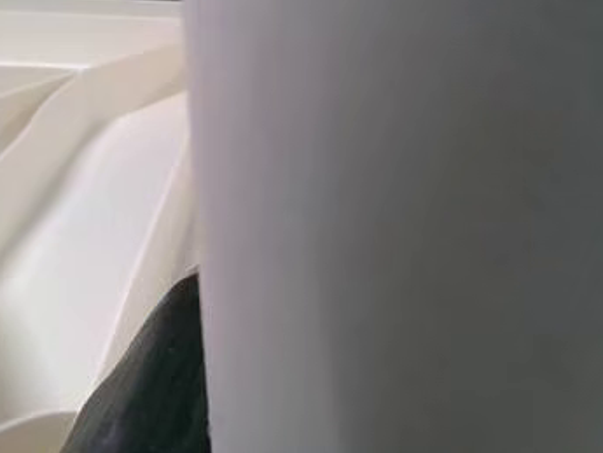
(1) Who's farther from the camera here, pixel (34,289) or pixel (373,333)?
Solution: pixel (34,289)
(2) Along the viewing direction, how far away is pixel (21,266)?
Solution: ~30.5 cm
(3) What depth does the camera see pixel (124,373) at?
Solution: ~6.6 cm
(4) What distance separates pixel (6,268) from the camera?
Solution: ~30.2 cm
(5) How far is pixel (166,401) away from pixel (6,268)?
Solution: ~26.4 cm
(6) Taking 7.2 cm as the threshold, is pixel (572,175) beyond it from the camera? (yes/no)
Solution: no
